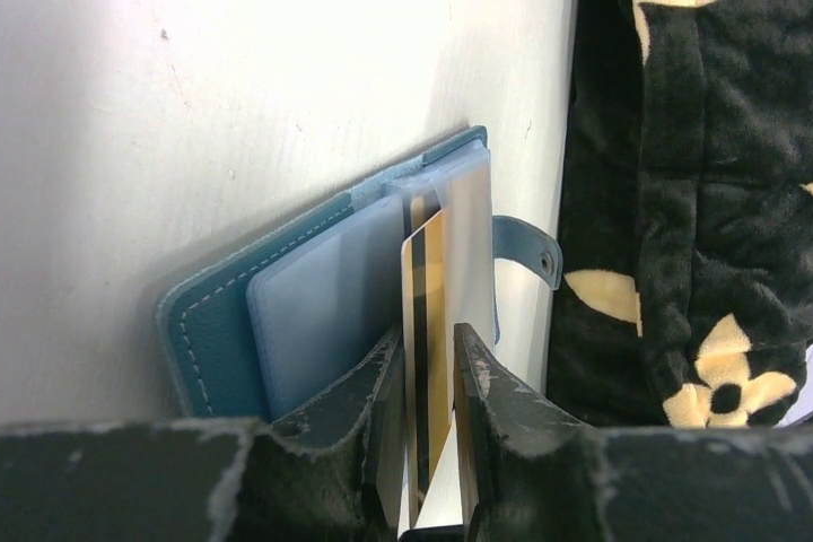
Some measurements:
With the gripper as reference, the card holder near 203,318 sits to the left.
